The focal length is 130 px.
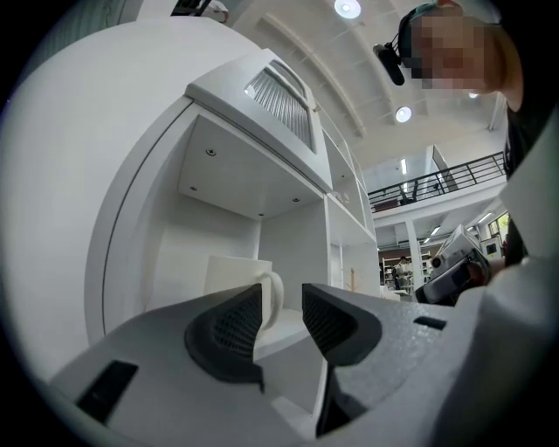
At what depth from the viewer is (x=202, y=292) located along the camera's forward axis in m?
0.27

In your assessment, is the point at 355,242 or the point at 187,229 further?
the point at 355,242

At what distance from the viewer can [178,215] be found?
0.27 metres

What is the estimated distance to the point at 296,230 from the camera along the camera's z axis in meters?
0.30

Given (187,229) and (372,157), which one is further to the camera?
(372,157)

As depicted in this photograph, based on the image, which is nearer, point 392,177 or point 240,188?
point 240,188

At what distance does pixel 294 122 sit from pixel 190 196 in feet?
0.99

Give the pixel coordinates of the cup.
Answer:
(241,280)

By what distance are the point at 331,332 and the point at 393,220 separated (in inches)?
177.16

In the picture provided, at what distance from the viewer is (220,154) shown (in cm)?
16.6

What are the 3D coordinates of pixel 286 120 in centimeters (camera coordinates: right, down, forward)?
(1.0, -19.6, 21.6)

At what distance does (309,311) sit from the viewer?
3.26 inches

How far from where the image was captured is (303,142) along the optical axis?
238 millimetres

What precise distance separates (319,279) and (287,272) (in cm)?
7.9

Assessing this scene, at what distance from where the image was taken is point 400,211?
9.932 ft

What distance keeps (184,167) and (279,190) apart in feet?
0.57

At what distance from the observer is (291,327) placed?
0.15m

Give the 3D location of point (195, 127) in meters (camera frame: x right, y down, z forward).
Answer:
(-0.101, -0.112, 0.119)
